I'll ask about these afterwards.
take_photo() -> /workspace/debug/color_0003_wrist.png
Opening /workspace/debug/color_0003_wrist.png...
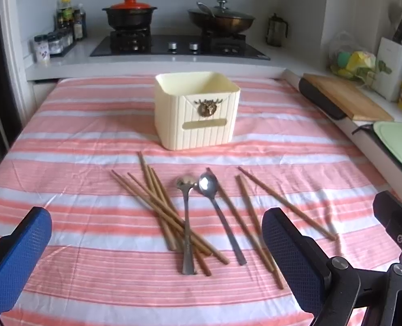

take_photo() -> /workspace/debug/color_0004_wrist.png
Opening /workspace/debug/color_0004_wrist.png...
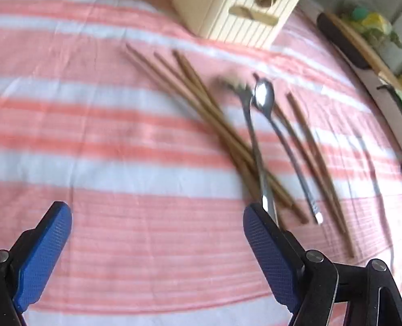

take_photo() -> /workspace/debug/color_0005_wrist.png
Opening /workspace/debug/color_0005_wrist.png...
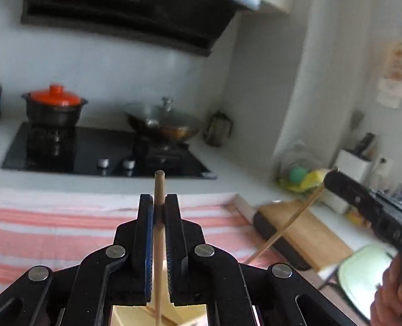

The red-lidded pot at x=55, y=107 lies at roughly 68.8 cm from the camera.
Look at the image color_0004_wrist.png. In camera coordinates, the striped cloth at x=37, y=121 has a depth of 16.4 cm.
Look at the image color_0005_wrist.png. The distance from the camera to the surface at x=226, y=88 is 133.3 cm.
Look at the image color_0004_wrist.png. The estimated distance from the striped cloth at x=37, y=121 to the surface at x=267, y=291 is 22.5 cm.
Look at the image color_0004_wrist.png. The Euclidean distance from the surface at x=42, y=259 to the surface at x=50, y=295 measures 6.7 cm.
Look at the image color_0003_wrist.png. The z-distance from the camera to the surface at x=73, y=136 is 50.7 cm.
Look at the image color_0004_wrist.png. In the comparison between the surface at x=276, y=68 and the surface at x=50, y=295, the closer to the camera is the surface at x=50, y=295.
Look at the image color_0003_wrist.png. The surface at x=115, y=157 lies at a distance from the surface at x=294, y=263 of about 43.9 cm.
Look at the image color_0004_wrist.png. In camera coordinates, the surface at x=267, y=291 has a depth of 17.5 cm.
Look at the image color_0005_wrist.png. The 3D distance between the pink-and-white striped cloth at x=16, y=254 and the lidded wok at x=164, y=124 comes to 62.3 cm.
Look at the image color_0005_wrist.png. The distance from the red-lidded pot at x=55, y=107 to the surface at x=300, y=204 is 93.7 cm.
